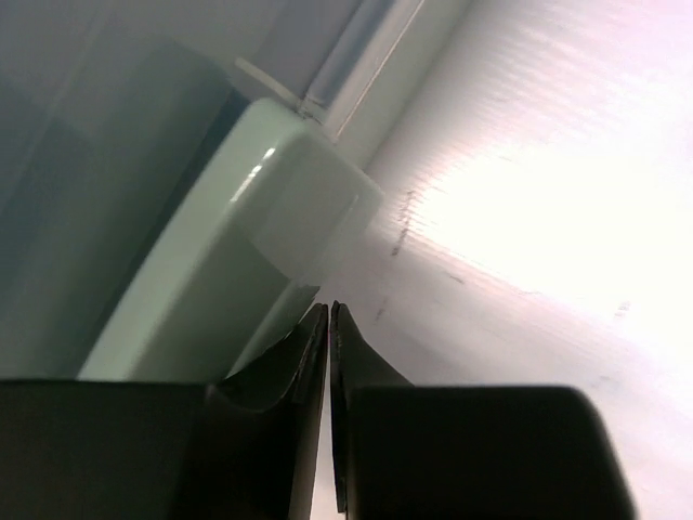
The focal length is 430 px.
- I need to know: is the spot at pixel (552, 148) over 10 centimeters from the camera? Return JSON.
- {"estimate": true}
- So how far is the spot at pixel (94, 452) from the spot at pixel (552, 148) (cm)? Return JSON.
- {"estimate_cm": 20.9}
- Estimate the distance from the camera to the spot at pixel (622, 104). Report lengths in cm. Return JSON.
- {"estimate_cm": 18.7}
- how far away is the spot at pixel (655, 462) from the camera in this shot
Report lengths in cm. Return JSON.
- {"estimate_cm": 18.8}
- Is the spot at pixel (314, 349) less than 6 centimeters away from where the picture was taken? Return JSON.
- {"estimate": false}
